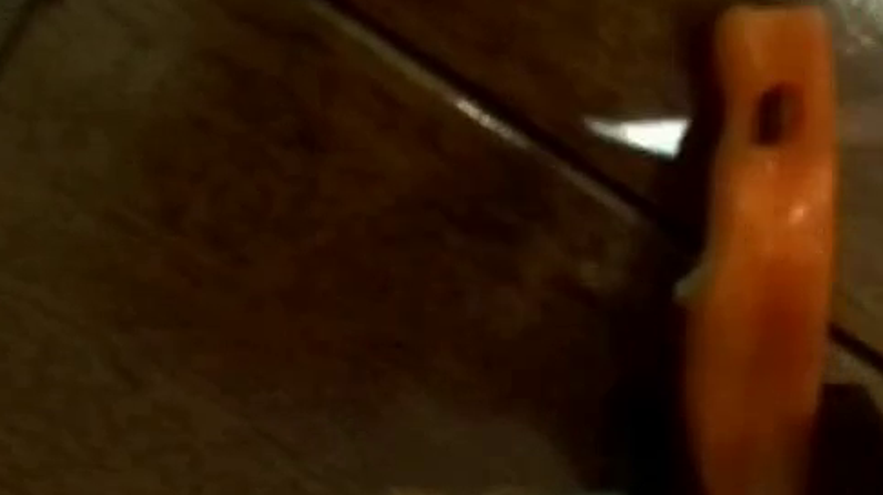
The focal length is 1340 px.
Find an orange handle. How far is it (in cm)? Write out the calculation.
Location: (767, 253)
Edge pixels: (685, 311), (830, 325)
Size in pixels = sqrt((830 - 685)^2 + (325 - 311)^2) = 146 px
Physical size ≈ 1.7 cm
Depth = focal length * physical size / size in pixels = 1340 * 1.7 / 146 = 15.6 cm
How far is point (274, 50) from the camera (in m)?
0.14
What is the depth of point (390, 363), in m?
0.16
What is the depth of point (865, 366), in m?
0.17
